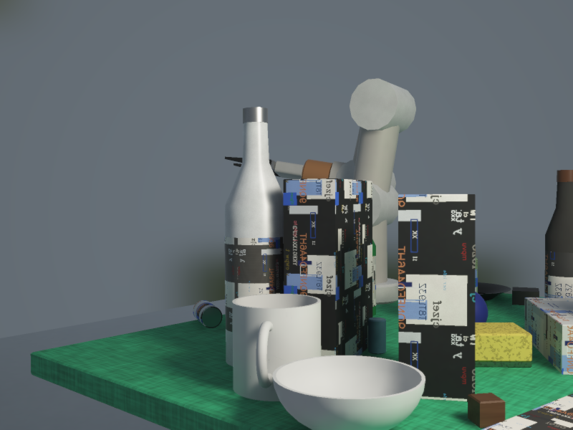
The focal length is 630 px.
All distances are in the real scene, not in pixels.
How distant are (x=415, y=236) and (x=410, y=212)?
0.024 metres

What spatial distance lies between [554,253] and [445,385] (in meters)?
0.380

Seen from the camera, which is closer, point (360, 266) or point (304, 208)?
point (304, 208)

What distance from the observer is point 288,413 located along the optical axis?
0.569 m

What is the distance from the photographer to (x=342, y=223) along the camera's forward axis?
70.0 centimetres

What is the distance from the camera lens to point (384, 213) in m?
1.141

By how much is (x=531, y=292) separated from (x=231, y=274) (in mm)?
627

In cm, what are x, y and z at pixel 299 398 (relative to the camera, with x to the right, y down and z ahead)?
(1.0, 14.3, 49.0)

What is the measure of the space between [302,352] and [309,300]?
0.245 ft

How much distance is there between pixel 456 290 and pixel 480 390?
116mm

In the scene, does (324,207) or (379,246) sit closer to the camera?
(324,207)

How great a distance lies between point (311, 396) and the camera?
0.482 metres

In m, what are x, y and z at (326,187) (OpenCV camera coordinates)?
(0.044, -0.030, 0.676)

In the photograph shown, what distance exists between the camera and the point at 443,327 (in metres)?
0.599

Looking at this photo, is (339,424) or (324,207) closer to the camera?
(339,424)

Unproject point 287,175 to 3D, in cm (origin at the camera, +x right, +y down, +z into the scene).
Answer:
(0.2, -8.1, 130.2)

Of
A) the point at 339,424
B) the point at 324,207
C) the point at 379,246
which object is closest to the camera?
the point at 339,424

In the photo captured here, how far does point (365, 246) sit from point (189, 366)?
0.262m

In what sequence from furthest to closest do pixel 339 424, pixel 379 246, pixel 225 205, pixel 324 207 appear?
pixel 379 246 → pixel 225 205 → pixel 324 207 → pixel 339 424

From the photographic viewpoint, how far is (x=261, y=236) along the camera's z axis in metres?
0.713

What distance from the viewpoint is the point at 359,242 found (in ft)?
2.525

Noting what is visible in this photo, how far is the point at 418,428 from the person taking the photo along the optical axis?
53.2 cm

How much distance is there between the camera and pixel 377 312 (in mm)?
1051
